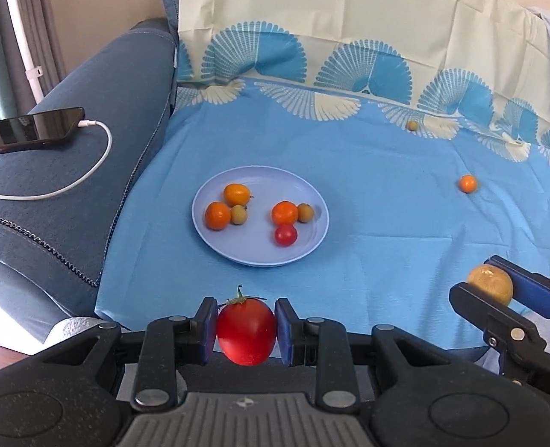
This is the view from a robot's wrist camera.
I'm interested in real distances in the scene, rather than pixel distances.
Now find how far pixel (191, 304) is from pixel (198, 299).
10 mm
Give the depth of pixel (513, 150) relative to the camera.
704 mm
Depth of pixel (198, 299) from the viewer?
353 mm
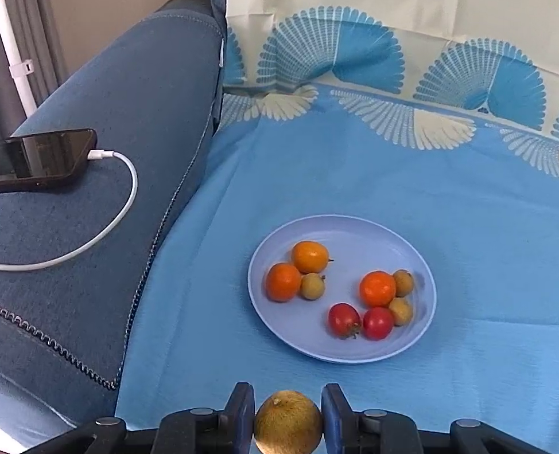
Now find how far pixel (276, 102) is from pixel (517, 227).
423 mm
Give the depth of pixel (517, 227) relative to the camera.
515 mm
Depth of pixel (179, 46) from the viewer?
580 mm
